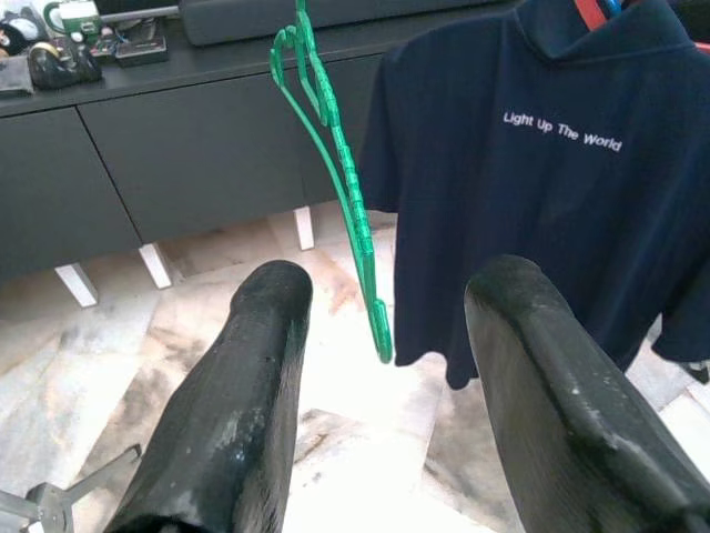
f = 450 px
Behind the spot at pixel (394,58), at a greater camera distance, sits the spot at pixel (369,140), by nine centimetres.
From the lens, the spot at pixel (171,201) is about ninety-one centimetres away.
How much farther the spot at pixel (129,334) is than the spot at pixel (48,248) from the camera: eighteen centimetres.
